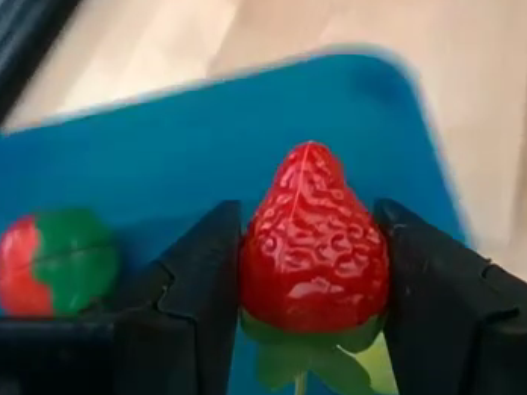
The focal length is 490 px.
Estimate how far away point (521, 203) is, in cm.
17.5
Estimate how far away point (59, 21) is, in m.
0.28
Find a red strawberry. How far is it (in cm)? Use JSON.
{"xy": [312, 245], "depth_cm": 8.1}
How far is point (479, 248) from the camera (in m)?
0.17
